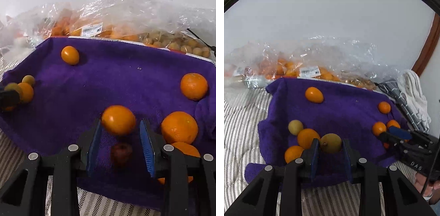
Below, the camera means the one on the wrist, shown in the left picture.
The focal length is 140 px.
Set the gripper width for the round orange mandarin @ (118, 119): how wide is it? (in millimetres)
roughly 27 millimetres
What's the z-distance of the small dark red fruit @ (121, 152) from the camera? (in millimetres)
roughly 110 millimetres
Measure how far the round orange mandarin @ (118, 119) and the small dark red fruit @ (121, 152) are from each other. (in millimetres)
roughly 30 millimetres
